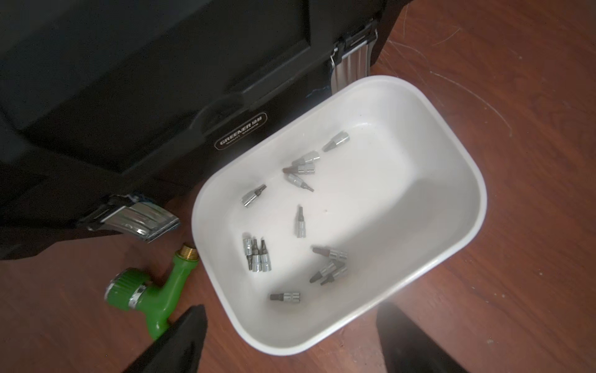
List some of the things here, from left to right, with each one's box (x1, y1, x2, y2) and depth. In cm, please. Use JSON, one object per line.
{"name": "black plastic toolbox", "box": [0, 0, 409, 259], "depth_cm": 11.2}
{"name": "green plastic faucet", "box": [104, 244, 198, 340], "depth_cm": 23.3}
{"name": "white plastic tub", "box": [192, 76, 487, 355], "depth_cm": 24.9}
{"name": "silver screwdriver bit socket", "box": [242, 184, 266, 207], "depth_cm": 25.6}
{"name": "silver screwdriver bit socket", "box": [243, 238, 253, 270], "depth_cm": 24.8}
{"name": "silver screwdriver bit socket", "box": [251, 245, 262, 272], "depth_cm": 24.4}
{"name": "silver screwdriver bit socket", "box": [260, 239, 272, 272], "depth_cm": 24.4}
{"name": "silver screwdriver bit socket", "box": [269, 292, 300, 303], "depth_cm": 23.9}
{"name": "silver screwdriver bit socket", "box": [282, 164, 315, 175], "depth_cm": 25.5}
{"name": "silver screwdriver bit socket", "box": [292, 150, 320, 166], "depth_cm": 25.7}
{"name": "silver screwdriver bit socket", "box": [296, 206, 306, 238], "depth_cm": 24.7}
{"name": "silver screwdriver bit socket", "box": [309, 260, 345, 283], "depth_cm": 23.7}
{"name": "silver screwdriver bit socket", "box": [312, 247, 348, 262], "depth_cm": 23.8}
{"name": "silver screwdriver bit socket", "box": [320, 266, 348, 285], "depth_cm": 23.7}
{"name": "silver screwdriver bit socket", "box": [323, 131, 350, 152], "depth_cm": 25.4}

